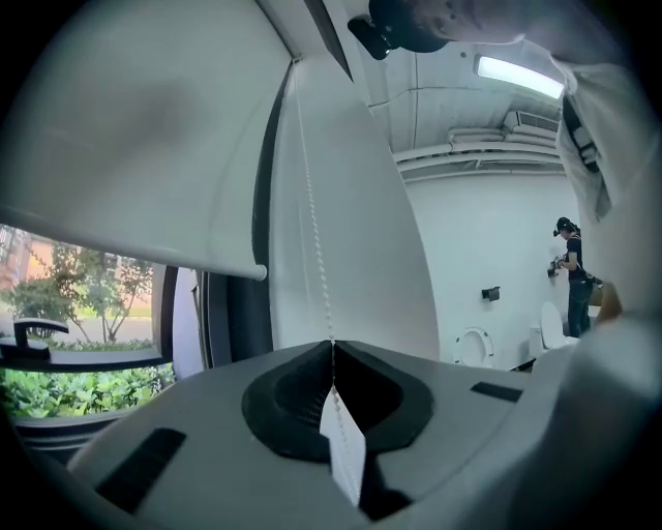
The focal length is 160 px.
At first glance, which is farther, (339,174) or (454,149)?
(454,149)

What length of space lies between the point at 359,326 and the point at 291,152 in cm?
36.1

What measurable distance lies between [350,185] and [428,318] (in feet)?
0.70

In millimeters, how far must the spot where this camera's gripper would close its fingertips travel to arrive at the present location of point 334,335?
96

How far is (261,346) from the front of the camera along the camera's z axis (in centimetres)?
19.9

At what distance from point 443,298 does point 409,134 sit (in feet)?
6.33

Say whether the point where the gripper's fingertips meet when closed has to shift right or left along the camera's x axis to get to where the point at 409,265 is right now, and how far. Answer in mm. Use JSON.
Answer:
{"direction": "right", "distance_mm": 87}

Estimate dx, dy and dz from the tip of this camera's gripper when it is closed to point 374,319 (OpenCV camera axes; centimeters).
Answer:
(4.6, 1.6, 7.1)

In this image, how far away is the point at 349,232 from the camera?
212 millimetres

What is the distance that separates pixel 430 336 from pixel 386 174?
22.8cm

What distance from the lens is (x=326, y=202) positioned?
23.5 centimetres

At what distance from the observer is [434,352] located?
147 millimetres

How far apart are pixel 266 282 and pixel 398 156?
2.04 meters

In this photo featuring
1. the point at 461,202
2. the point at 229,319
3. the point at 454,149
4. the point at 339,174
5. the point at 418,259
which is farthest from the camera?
the point at 461,202

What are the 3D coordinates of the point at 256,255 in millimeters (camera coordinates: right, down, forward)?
(-116, -13, 227)

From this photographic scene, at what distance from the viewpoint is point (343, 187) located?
0.749ft

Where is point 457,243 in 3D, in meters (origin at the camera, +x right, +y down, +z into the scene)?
(1.472, -0.228, 1.506)

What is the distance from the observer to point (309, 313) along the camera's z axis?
0.21 meters

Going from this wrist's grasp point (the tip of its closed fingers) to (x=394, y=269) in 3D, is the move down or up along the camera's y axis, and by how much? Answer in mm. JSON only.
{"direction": "up", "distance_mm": 46}

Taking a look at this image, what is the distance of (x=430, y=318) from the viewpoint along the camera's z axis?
157 mm

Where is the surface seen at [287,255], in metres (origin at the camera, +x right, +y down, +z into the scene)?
(-0.071, -0.013, 0.245)

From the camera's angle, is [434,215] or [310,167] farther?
[434,215]

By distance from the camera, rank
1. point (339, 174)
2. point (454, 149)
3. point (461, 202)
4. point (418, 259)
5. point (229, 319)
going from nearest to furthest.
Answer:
point (418, 259) → point (229, 319) → point (339, 174) → point (454, 149) → point (461, 202)

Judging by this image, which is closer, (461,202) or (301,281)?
(301,281)

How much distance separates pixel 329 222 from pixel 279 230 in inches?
3.64

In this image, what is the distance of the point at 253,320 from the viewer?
0.666ft

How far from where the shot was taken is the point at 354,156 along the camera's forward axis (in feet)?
0.76
